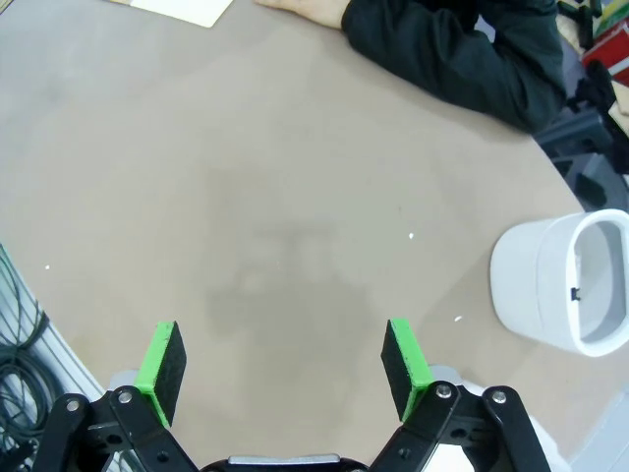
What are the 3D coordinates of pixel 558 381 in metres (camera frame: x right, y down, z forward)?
(0.329, 0.185, 0.377)

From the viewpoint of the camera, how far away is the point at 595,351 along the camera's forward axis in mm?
246

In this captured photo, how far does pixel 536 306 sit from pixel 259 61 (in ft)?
1.276

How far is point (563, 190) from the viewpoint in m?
0.388

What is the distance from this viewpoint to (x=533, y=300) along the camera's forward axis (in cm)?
29.0

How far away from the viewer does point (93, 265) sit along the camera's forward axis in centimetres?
35.0

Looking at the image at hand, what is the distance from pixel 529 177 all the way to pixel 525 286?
6.33 inches

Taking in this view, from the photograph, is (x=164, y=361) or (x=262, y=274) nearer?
(x=164, y=361)

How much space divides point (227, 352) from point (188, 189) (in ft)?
0.580

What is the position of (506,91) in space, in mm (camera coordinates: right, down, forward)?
(220, -174, 343)

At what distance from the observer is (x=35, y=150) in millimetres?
348

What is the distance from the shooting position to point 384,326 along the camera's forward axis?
36.6 cm

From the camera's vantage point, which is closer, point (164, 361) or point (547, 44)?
point (164, 361)

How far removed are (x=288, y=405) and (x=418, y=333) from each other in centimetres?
16.0

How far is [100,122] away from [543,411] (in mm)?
676

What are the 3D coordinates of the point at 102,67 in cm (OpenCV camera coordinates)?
(-27.0, -22.4, 35.8)

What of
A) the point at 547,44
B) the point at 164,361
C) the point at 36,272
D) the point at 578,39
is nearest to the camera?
the point at 164,361

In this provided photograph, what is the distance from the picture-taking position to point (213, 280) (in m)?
0.358

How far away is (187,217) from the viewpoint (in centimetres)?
35.9

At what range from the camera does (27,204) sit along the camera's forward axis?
345 millimetres

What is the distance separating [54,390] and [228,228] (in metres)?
0.454

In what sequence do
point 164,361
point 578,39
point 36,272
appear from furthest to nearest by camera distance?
1. point 578,39
2. point 36,272
3. point 164,361

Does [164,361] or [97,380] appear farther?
[97,380]
